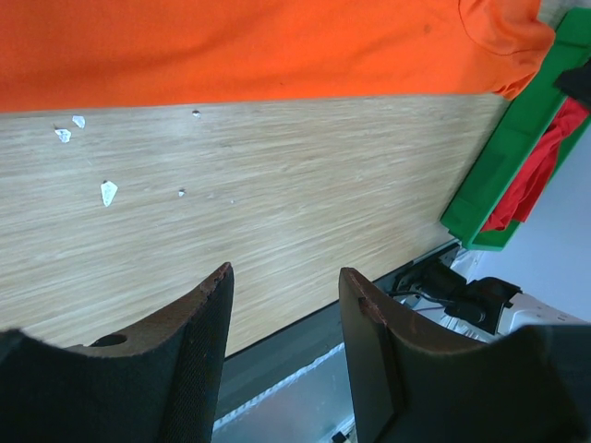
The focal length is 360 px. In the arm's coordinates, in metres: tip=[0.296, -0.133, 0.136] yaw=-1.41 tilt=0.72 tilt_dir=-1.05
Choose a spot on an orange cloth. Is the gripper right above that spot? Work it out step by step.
Orange cloth: pixel (72, 53)
Spot straight below the gripper: (162, 159)
Error right in the image: about -0.032 m
Error up in the image: about 0.067 m
Image right, in the arm's axes = (cos(yaw), sin(yaw)) = (cos(-1.41), sin(-1.41)) = (0.160, -0.987)
Image up, in the arm's axes = (-sin(yaw), cos(yaw)) = (0.987, 0.160)
Move = error right * image right + error up * image up = -0.032 * (0.160, -0.987) + 0.067 * (0.987, 0.160) = (0.061, 0.042) m
Target = tip + move = (0.296, -0.133) + (0.061, 0.042) = (0.357, -0.091) m
Distance to move = sqrt(0.061^2 + 0.042^2) = 0.074 m
Lined up (within 0.02 m)? 0.074 >= 0.02, so no
